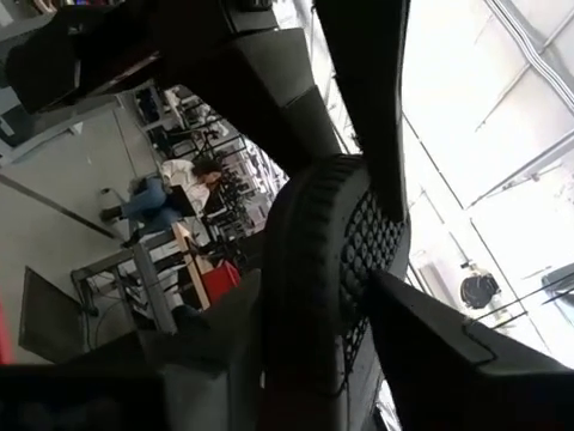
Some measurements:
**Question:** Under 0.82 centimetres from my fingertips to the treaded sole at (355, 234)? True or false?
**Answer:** False.

